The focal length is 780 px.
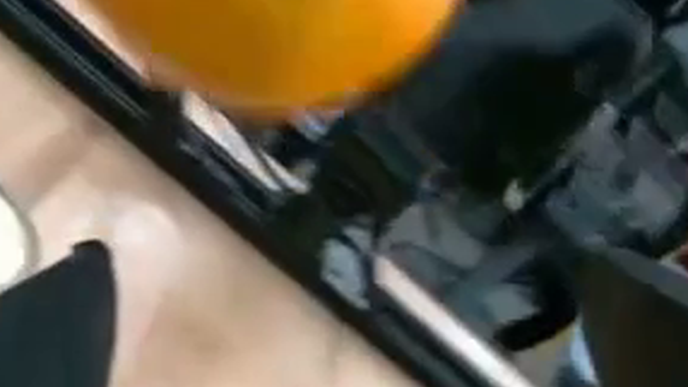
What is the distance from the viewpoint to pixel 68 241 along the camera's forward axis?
0.44m

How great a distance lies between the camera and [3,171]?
1.447 feet

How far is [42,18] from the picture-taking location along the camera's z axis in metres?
0.58

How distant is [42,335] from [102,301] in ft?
0.06

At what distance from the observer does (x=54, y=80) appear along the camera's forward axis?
55.9 centimetres

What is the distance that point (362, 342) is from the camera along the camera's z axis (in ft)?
2.11

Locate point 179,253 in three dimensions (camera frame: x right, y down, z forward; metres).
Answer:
(-0.114, 0.041, 0.527)

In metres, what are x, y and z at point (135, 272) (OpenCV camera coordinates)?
(-0.130, 0.049, 0.474)

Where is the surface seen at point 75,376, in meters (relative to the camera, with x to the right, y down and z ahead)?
(-0.031, 0.021, 0.087)

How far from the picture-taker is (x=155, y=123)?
58.4 centimetres

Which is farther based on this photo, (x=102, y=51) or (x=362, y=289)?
(x=362, y=289)

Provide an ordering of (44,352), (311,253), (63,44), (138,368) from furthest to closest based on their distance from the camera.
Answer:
1. (311,253)
2. (63,44)
3. (138,368)
4. (44,352)

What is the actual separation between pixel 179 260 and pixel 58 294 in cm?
44.3

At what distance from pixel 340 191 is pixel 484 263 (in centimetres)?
205.2

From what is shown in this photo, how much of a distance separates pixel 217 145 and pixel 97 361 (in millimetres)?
550

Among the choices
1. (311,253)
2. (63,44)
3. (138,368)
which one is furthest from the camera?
(311,253)

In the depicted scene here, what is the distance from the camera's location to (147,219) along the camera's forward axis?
526 mm

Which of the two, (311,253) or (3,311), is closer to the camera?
(3,311)

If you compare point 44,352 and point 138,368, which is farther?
point 138,368

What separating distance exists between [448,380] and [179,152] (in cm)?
30.0

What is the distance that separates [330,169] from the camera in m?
0.62

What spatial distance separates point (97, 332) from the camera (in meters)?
0.09

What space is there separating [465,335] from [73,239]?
1.536ft
